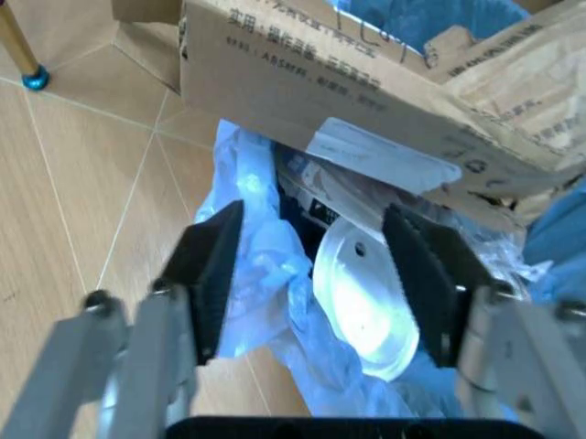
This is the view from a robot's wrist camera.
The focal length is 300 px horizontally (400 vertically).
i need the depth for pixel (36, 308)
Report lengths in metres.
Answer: Approx. 0.360 m
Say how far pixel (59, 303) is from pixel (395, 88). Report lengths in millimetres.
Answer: Approx. 424 mm
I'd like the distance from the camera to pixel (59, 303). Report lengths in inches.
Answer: Approx. 14.3 in
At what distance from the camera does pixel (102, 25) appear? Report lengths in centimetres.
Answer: Approx. 46.7 cm
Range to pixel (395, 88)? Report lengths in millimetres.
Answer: Approx. 123 mm
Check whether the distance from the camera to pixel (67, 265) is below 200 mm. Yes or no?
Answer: No
